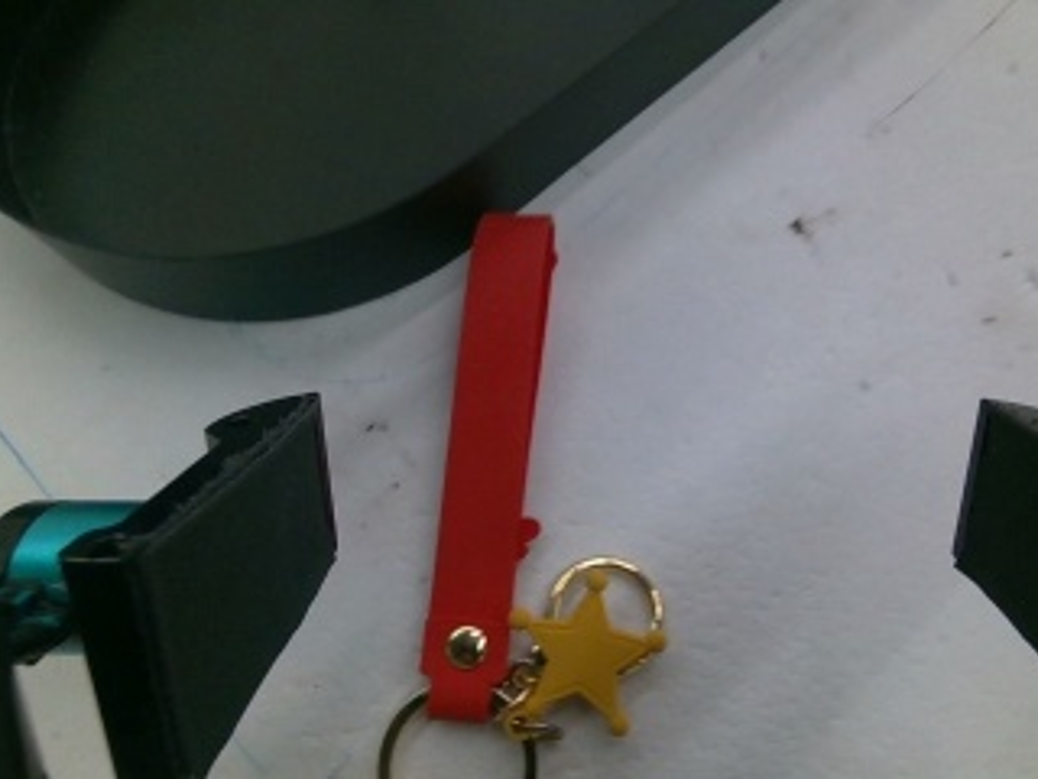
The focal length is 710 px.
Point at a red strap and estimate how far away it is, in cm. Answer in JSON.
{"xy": [484, 530], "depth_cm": 14.3}
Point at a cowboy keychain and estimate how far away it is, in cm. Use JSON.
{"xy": [491, 689], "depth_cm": 13.4}
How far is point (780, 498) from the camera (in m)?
0.15
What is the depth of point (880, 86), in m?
0.20
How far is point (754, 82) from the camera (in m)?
0.20
